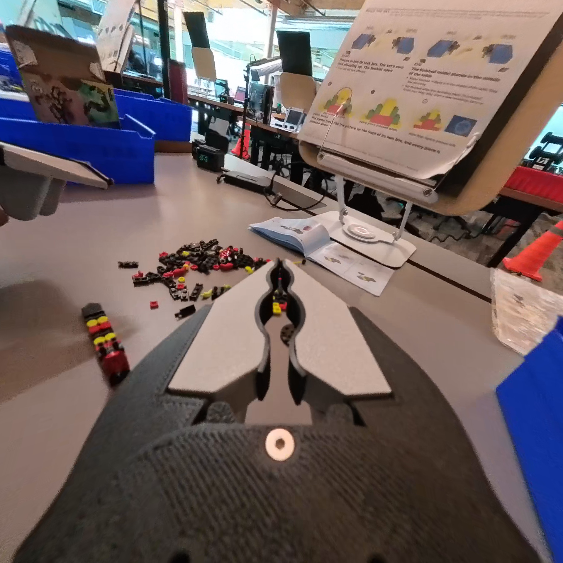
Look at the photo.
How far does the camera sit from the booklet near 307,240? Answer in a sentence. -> In camera coordinates, the booklet near 307,240 has a depth of 16.6 inches.
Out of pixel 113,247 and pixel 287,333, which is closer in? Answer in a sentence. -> Looking at pixel 113,247 and pixel 287,333, what sits nearer the lens is pixel 287,333.
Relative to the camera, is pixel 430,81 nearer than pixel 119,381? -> no
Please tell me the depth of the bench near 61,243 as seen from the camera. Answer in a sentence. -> The distance between the lens and the bench near 61,243 is 12.4 inches.
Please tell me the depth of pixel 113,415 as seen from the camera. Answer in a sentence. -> The distance from the camera to pixel 113,415 comes out to 2.3 inches.
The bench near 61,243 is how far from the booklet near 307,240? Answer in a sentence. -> The booklet near 307,240 and the bench near 61,243 sit about 14.1 inches from each other.
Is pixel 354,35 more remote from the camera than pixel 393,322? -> yes
